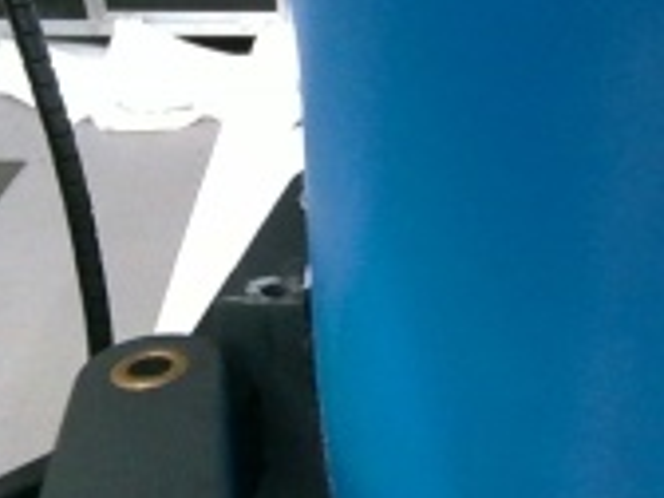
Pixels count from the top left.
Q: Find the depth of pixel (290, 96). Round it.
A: Depth: 44cm.
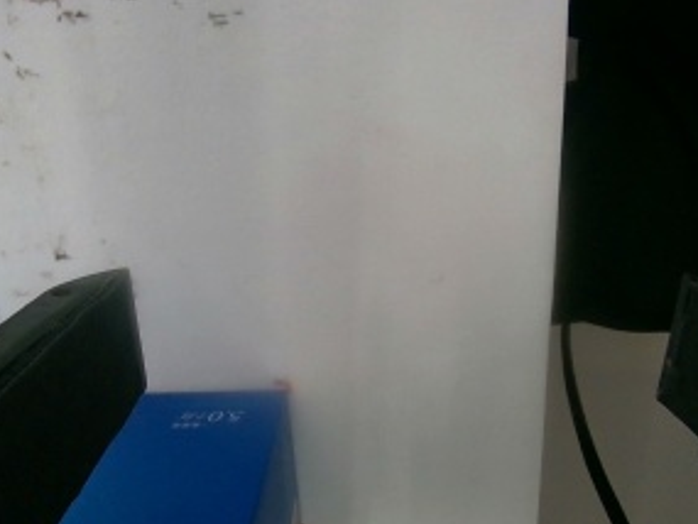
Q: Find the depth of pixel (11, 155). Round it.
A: Depth: 26cm.
